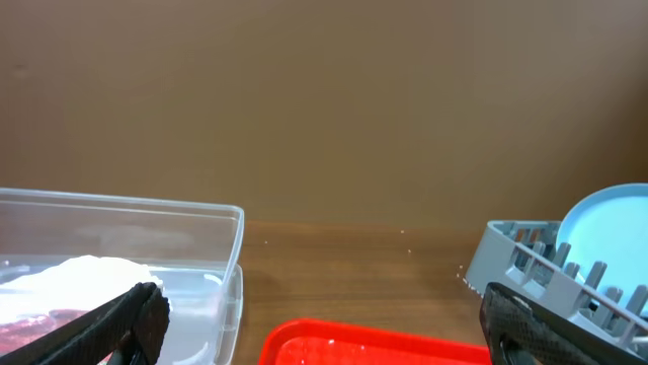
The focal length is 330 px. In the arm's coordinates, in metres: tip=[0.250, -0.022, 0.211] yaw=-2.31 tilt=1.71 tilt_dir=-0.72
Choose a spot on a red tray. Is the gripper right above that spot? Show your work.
Red tray: at (307, 341)
Where the gripper would land: below the image
Gap right in the image ≈ 0.012 m
Gap up in the image ≈ 0.218 m
Image right, in the arm's axes = (cos(yaw), sin(yaw)) = (cos(-2.31), sin(-2.31)) = (-0.674, -0.739)
Image up, in the arm's axes = (-sin(yaw), cos(yaw)) = (0.739, -0.674)
Move = gap right × image right + gap up × image up = 0.012 × (-0.674, -0.739) + 0.218 × (0.739, -0.674) = (0.153, -0.156) m
New position = tip + move = (0.250, -0.022) + (0.153, -0.156) = (0.403, -0.178) m
Distance to move = √(0.153² + (-0.156)²) = 0.219 m
Lined up (within 0.02 m)? 0.219 ≥ 0.02, so no
